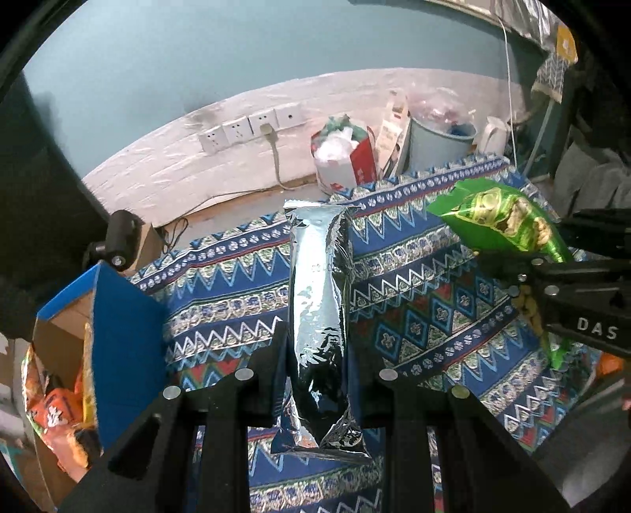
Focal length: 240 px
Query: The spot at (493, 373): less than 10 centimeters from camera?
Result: no
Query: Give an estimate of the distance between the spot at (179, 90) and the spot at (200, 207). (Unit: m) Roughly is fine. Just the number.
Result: 0.47
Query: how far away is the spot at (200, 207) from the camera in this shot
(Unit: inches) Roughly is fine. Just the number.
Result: 34
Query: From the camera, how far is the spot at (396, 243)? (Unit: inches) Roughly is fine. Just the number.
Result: 11
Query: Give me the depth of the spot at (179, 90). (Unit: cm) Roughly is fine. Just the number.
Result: 47
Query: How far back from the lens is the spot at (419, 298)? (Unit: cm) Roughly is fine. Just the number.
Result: 25
